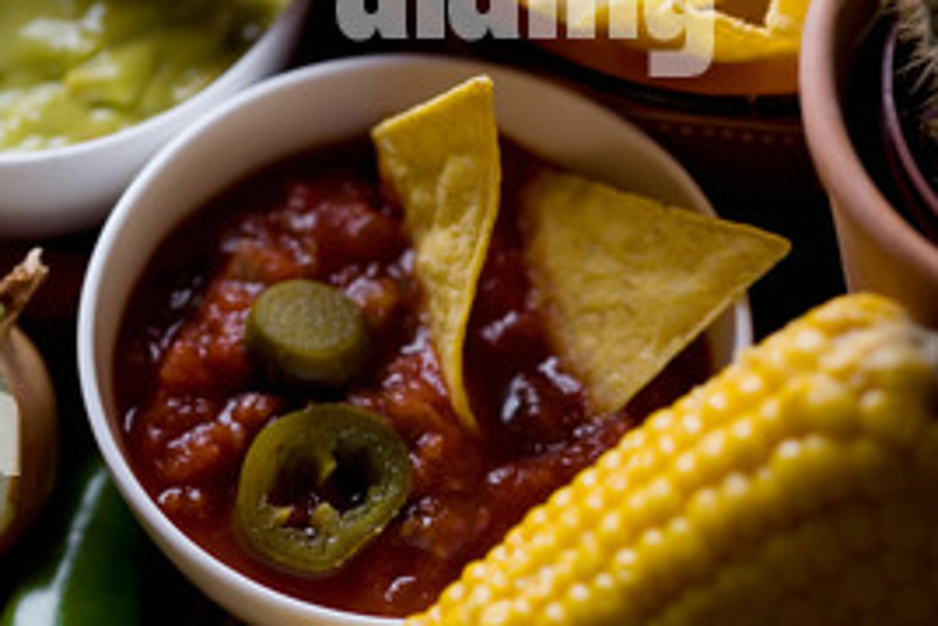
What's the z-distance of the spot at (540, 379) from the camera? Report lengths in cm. Depth: 47.8 cm.
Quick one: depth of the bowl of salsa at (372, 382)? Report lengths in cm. Approximately 47.5 cm.
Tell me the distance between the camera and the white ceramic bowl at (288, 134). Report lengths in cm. It's about 50.3 cm away.
